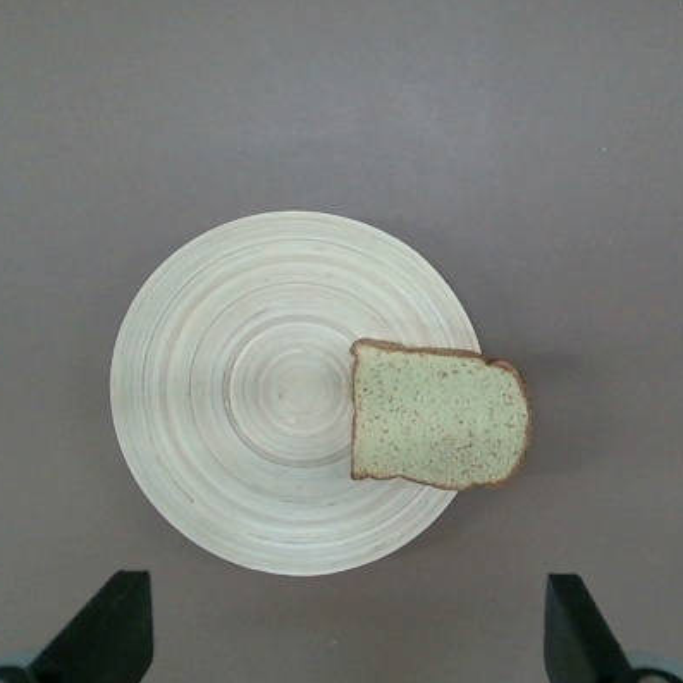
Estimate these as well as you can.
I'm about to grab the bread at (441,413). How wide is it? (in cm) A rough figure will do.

approximately 14 centimetres

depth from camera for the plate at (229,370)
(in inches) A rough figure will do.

approximately 22 inches

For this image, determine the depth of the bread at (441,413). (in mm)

approximately 516 millimetres

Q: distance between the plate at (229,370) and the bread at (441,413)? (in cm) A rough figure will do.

approximately 18 centimetres

